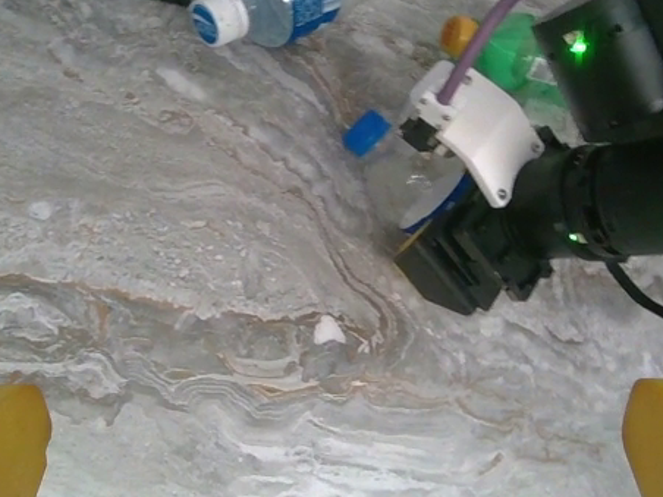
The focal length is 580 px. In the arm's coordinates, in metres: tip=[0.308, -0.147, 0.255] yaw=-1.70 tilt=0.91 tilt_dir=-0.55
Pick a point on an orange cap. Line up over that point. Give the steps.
Orange cap: at (456, 25)
Spot straight below the gripper: (117, 414)
Gap right in the picture ≈ 0.204 m
Gap up in the picture ≈ 0.276 m
Picture right, in the arm's axes = (cos(yaw), sin(yaw)) = (cos(-1.70), sin(-1.70)) = (-0.129, -0.992)
Picture up, in the arm's axes = (-sin(yaw), cos(yaw)) = (0.992, -0.129)
Move = gap right × picture right + gap up × picture up = 0.204 × (-0.129, -0.992) + 0.276 × (0.992, -0.129) = (0.247, -0.238) m
Goal = tip + move = (0.308, -0.147) + (0.247, -0.238) = (0.555, -0.385) m
Distance to move = √(0.247² + (-0.238)²) = 0.343 m
Lined up before the move (within 0.02 m)? 0.343 ≥ 0.02, so no
